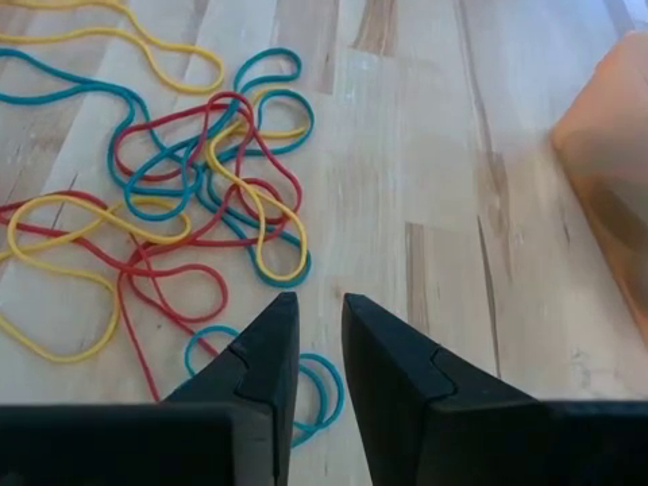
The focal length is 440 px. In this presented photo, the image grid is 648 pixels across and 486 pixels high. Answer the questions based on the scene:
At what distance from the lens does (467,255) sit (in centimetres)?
23.8

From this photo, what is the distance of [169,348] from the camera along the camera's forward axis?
0.577 ft

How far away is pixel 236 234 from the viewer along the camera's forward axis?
0.207m

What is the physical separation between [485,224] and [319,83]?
5.05 inches

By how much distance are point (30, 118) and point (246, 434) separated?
9.26 inches

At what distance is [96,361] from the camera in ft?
0.545

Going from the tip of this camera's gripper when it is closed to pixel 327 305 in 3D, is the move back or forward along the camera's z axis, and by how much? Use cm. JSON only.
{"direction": "forward", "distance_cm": 9.4}

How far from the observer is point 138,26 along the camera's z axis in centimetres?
25.3

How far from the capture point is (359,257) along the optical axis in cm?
22.0

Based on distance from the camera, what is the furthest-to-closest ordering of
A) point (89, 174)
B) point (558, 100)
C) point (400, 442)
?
point (558, 100) > point (89, 174) > point (400, 442)

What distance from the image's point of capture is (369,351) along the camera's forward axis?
0.086 m

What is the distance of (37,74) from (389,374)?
0.243 metres

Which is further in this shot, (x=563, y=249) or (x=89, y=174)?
(x=563, y=249)

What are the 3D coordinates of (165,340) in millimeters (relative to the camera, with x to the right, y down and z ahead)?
(-66, 40, 177)

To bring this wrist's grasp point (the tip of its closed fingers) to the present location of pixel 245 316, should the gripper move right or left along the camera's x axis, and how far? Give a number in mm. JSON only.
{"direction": "left", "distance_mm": 36}

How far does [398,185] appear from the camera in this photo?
0.248 m

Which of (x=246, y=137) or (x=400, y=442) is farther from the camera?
(x=246, y=137)

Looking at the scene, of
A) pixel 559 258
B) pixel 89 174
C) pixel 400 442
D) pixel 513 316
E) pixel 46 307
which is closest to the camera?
pixel 400 442

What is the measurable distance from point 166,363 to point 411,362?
13.0 cm

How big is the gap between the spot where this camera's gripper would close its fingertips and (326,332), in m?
0.091

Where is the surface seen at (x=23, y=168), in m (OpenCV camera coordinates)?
(-0.140, -0.035, 0.193)

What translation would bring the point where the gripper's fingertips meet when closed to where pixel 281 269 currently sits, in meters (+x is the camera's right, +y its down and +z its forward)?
(-0.021, -0.006, 0.096)

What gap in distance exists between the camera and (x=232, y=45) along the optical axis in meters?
0.266

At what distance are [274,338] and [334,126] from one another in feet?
0.650

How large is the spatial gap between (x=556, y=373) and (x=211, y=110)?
0.724 ft

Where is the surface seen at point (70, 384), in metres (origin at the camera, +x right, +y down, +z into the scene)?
(-0.097, 0.054, 0.160)
